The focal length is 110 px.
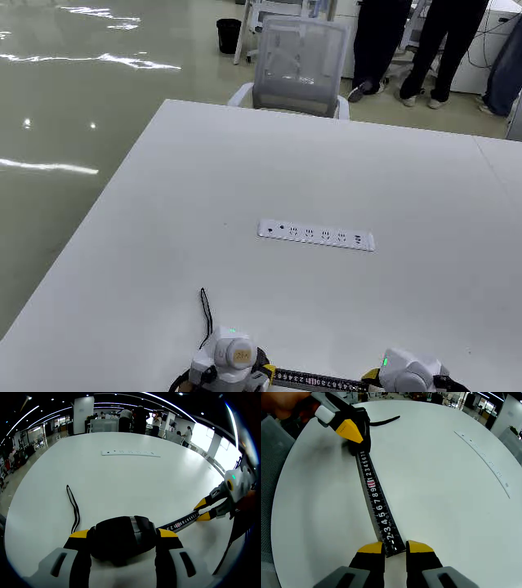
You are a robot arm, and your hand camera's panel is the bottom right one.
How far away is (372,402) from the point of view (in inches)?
18.24

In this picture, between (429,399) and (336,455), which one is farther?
(429,399)

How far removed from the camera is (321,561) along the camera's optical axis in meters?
0.10

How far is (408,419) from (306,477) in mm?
351

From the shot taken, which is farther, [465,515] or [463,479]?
[463,479]

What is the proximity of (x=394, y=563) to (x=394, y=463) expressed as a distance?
16.1cm

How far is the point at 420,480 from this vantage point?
179 mm

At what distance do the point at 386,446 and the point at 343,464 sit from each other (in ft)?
0.32

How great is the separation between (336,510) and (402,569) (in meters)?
0.12

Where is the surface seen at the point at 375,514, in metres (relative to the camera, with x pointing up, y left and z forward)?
(-0.030, 0.019, 0.128)

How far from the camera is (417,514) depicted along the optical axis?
0.15 meters

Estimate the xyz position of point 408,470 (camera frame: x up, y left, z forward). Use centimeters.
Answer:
(3.3, -3.0, 18.8)

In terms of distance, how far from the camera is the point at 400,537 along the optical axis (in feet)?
0.37

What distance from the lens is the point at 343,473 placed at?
178 millimetres

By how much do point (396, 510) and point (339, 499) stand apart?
0.287ft

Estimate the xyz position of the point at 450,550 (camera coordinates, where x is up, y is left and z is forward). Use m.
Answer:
(-0.085, -0.081, 0.118)

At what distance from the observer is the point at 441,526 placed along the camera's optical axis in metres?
0.14

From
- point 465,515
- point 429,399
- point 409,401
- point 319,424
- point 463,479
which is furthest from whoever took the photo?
point 429,399

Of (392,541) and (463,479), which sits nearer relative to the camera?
(392,541)

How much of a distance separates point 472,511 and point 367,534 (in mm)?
176

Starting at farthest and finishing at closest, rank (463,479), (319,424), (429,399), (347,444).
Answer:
(429,399) > (319,424) > (347,444) > (463,479)

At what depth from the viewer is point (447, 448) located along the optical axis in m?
0.24

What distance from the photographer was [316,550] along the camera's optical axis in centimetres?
10.8
